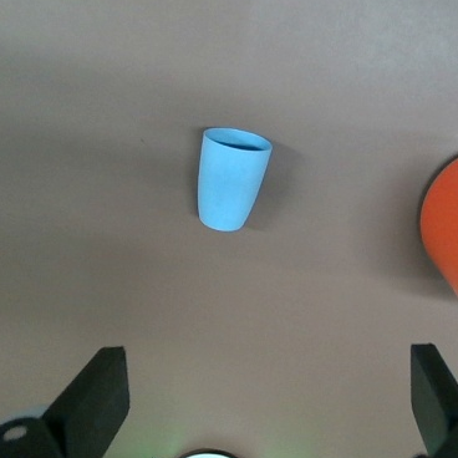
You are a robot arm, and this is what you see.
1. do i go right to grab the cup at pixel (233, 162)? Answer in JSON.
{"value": false}
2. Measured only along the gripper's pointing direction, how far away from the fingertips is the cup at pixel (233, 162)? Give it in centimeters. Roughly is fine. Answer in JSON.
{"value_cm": 37}
